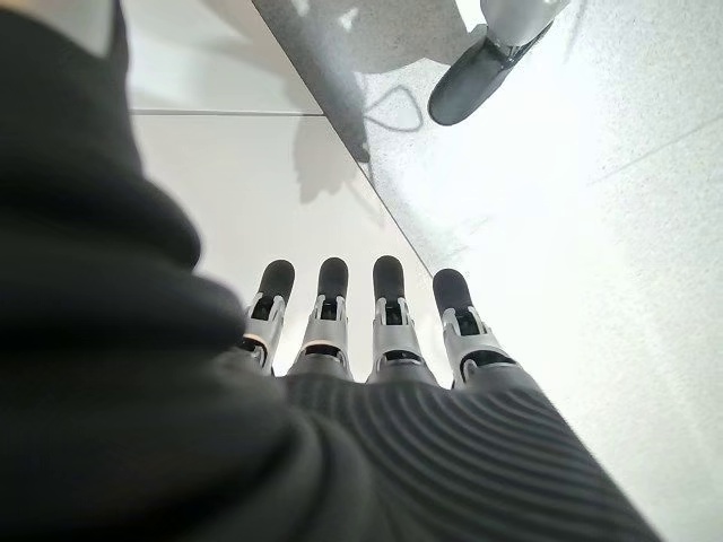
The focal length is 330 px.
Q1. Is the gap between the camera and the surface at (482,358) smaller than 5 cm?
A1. Nope.

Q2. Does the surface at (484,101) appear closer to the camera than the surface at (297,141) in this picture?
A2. Nope.

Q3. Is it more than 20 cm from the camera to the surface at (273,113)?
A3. Yep.

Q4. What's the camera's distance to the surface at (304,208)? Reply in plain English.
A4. The z-distance from the camera to the surface at (304,208) is 27.5 cm.

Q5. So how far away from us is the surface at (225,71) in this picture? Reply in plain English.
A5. Seen from the camera, the surface at (225,71) lies at a depth of 27.2 cm.

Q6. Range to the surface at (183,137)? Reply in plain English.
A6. Seen from the camera, the surface at (183,137) lies at a depth of 19.7 cm.

